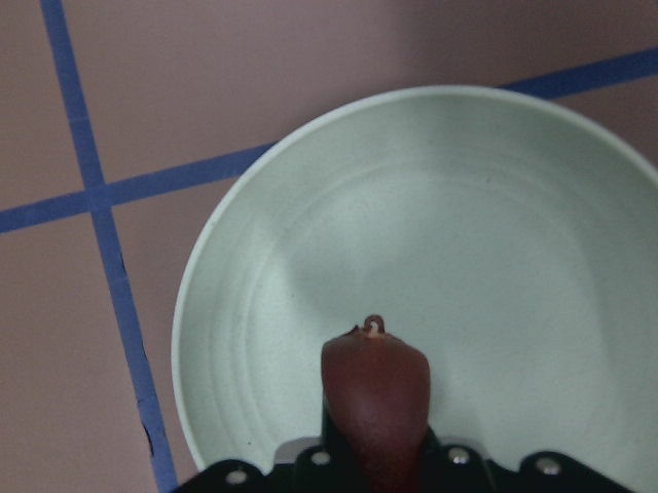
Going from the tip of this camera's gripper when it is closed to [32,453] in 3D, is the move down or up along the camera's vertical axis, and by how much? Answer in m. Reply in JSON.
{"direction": "down", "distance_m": 0.038}

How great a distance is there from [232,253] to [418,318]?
7.8cm

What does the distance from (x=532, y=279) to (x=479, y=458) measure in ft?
0.30

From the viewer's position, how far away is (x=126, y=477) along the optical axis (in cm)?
21.6

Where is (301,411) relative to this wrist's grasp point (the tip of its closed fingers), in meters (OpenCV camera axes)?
(-0.025, 0.010, 0.036)

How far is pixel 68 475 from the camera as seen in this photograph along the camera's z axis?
21.9 cm

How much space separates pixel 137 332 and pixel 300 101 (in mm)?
122

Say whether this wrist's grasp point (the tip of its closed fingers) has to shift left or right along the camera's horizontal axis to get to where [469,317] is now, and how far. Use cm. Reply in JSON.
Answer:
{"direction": "right", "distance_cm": 4.2}

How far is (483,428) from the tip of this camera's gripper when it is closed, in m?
0.06

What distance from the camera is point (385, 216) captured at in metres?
0.19

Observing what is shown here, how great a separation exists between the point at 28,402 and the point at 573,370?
0.780 feet

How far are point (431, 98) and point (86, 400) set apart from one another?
0.641 ft

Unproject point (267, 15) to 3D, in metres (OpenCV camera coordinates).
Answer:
(-0.026, -0.092, 0.191)

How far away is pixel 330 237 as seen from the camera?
190 mm

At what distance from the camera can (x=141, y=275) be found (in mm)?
207

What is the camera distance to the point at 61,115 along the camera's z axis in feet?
0.67

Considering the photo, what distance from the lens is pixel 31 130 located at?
0.21 metres

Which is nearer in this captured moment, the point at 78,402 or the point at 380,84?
the point at 380,84

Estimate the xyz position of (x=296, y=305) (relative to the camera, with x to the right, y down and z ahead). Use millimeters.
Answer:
(-15, 24, 193)

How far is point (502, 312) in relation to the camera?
0.19m

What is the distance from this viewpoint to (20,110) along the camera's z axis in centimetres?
20.6

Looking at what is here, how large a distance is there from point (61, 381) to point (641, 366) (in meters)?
0.24

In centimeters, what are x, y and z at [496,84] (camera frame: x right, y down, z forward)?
(6.3, -6.2, 18.4)

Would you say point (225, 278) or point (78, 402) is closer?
point (225, 278)
